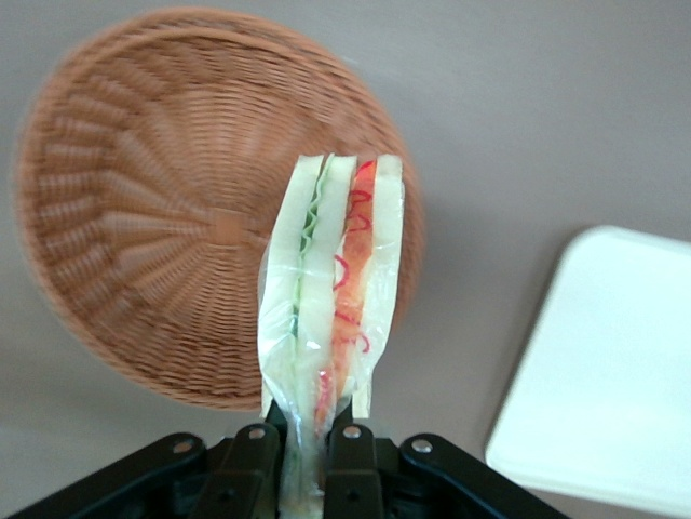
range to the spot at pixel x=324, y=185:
156 mm.
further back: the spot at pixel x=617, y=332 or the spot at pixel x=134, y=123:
The spot at pixel x=617, y=332.
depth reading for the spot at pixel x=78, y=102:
281 mm.
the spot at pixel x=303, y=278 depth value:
136 mm.
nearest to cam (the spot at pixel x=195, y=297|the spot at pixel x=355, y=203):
The spot at pixel x=355, y=203.
